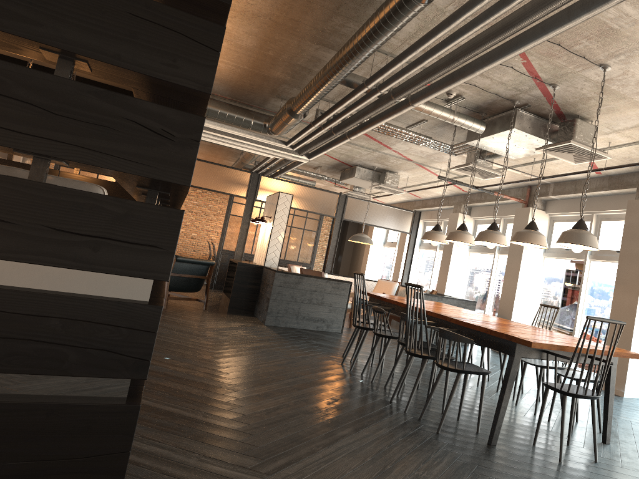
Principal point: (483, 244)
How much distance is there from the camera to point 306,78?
19.4 feet

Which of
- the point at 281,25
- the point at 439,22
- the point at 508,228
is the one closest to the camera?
the point at 439,22

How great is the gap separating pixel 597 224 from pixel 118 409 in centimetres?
745

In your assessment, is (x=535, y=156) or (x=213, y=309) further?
(x=213, y=309)

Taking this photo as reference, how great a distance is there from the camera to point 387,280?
1155 cm

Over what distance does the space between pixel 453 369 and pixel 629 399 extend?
369 cm

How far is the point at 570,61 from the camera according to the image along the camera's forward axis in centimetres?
439

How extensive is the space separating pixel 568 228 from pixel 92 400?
793 centimetres

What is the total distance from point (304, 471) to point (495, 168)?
6.59m

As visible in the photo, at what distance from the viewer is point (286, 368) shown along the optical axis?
198 inches

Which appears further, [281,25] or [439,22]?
[281,25]

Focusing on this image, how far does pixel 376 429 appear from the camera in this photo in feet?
11.9

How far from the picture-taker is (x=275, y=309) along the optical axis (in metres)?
7.74

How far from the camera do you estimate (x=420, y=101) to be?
4.83m

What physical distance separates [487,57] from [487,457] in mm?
2788

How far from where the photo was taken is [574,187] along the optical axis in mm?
8617

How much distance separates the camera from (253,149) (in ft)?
28.5

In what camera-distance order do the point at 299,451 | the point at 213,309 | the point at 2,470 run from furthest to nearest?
the point at 213,309 > the point at 299,451 > the point at 2,470

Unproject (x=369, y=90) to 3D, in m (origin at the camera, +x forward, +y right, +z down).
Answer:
(5.23, -1.16, -1.56)

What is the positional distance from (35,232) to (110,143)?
401 millimetres

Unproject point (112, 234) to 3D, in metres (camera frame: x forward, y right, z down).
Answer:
(1.95, -1.40, -0.04)

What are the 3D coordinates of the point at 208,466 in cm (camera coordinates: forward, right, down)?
(256, -136, 110)
